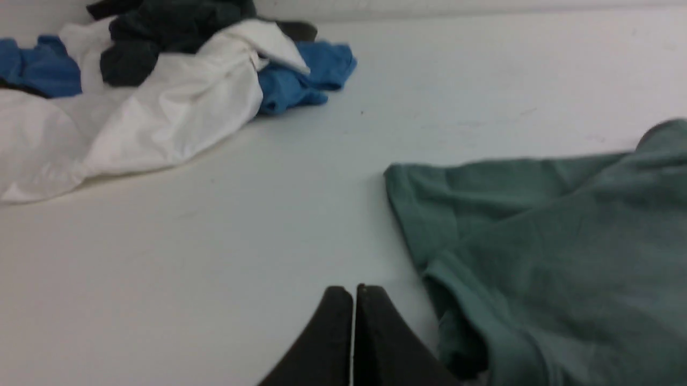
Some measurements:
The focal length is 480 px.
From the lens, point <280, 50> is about 546mm away.
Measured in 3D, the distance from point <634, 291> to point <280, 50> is 423mm.
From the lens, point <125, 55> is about 505mm away.
